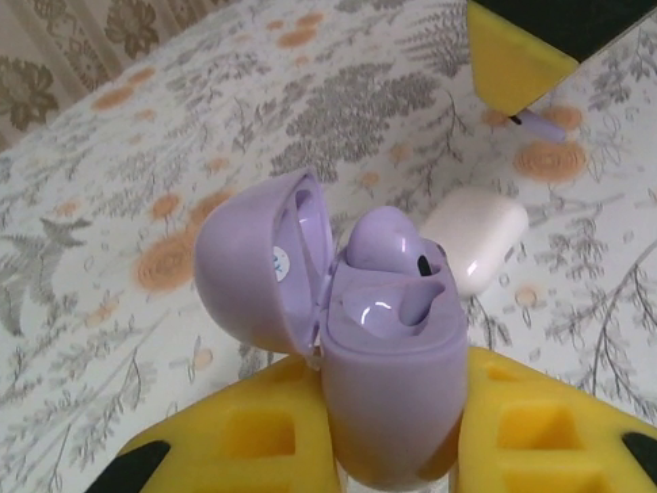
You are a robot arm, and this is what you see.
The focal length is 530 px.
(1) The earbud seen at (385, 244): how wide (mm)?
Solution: Approximately 13 millimeters.
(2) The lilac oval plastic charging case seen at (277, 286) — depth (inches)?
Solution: Approximately 2.5 inches.
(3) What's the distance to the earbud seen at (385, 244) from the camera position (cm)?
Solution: Approximately 8.8 centimeters.
